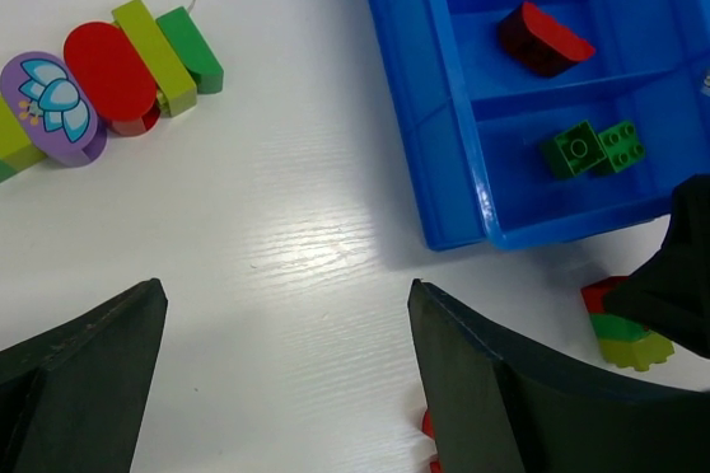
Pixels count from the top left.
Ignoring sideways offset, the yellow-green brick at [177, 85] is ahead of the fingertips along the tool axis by 17.1 cm.
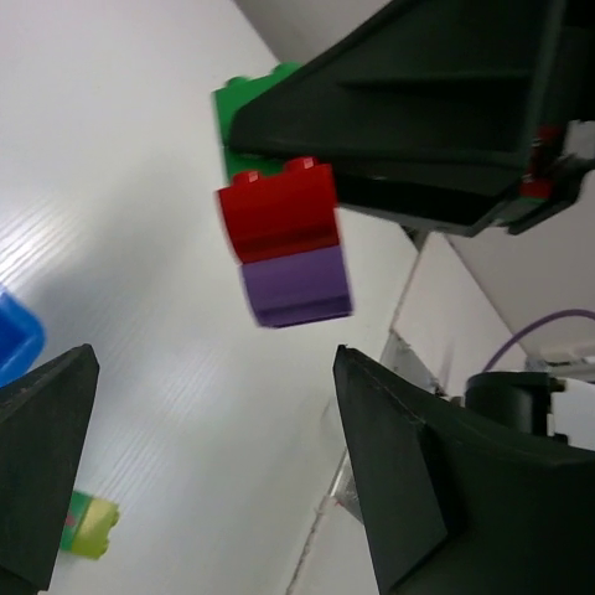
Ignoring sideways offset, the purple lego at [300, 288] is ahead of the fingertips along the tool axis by 1.5 cm.
